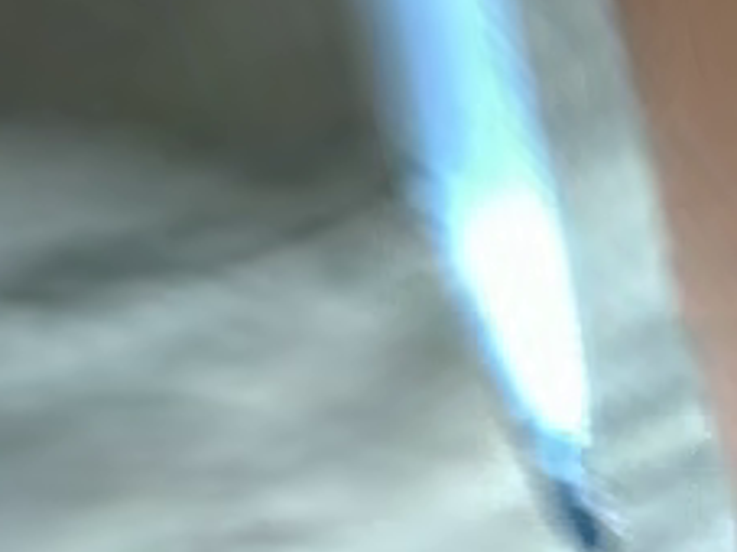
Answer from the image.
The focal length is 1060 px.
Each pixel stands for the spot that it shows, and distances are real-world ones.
The vector from point [618, 157] to point [478, 86] has a length of 2.4 centimetres.
The photo places point [618, 157] at a depth of 15.0 centimetres.
From the camera, point [277, 527] is more distant than point [478, 86] by 2.4 centimetres.
The distance from the camera to point [423, 394] comes out to 16.0 centimetres.
The camera sees point [332, 280] at a depth of 15.1 centimetres.
In this image, the depth of point [232, 189] is roughly 14.4 centimetres.
